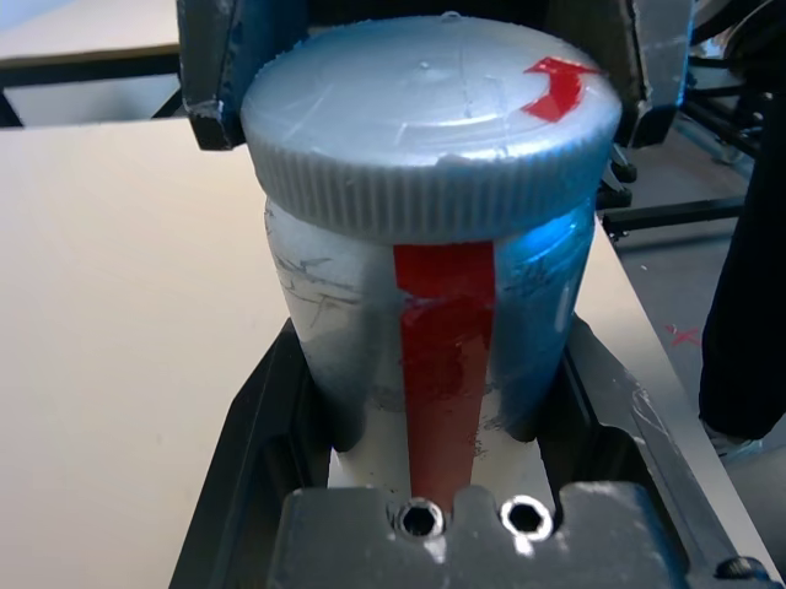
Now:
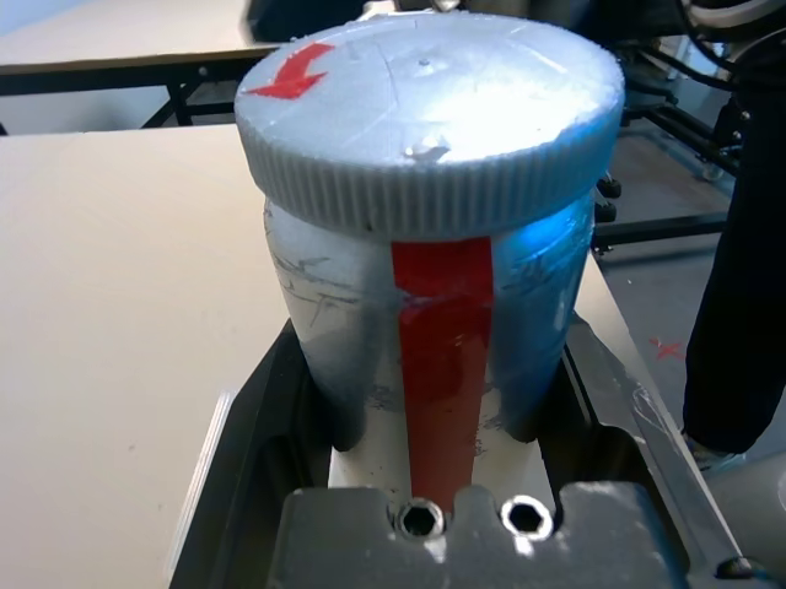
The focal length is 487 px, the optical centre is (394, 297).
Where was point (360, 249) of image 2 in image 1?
moved
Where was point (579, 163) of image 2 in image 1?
on the gripper
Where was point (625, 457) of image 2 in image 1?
on the gripper
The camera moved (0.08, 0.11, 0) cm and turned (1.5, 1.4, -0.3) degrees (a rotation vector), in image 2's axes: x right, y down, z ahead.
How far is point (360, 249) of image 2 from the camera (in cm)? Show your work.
Match in image 1: it moved, so can't triangulate
Estimated depth ≈ 7.6 cm
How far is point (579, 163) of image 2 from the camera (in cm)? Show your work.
Match in image 1: it moves with the camera, so can't triangulate
Estimated depth ≈ 6.8 cm
